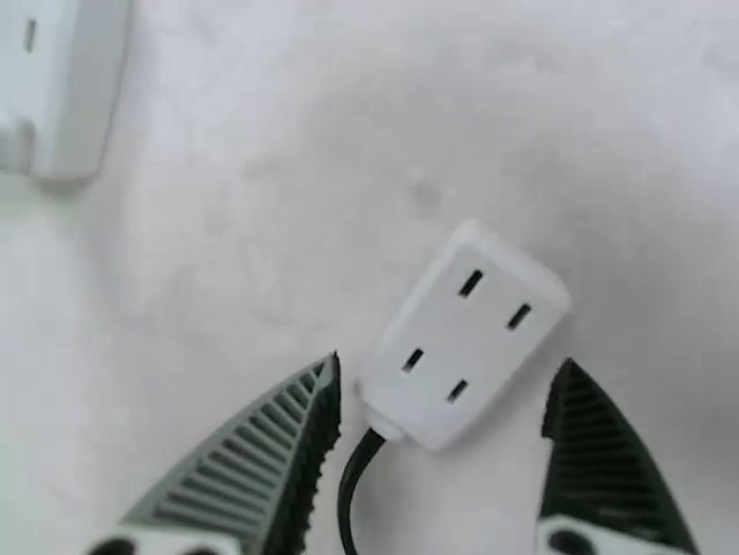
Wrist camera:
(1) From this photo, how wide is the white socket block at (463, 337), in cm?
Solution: To fit around the white socket block at (463, 337), the fingers should spread 3.3 centimetres.
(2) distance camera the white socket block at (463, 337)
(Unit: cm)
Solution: From where the picture was taken, the white socket block at (463, 337) is about 13.3 centimetres away.
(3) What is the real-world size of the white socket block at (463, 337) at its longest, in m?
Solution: The longest visible dimension of the white socket block at (463, 337) is 0.063 metres.
